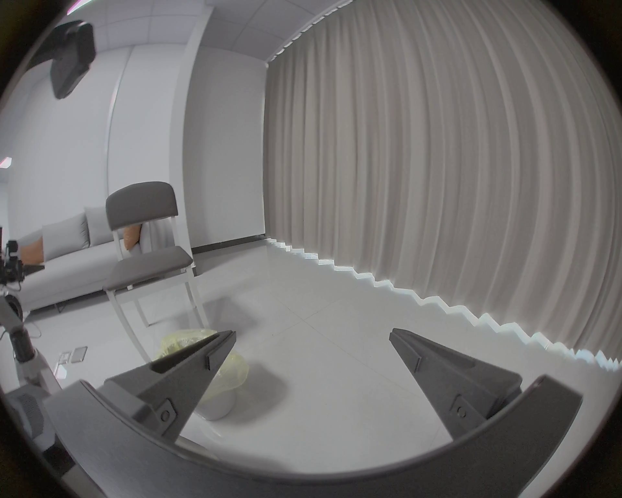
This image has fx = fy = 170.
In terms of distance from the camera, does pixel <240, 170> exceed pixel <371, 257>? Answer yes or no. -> yes
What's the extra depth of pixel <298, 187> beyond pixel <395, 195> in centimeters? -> Just about 73 cm.
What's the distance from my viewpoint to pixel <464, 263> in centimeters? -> 77 cm, roughly.
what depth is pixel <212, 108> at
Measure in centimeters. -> It's about 156 cm away.
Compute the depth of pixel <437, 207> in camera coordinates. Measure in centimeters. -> Close to 85 cm.
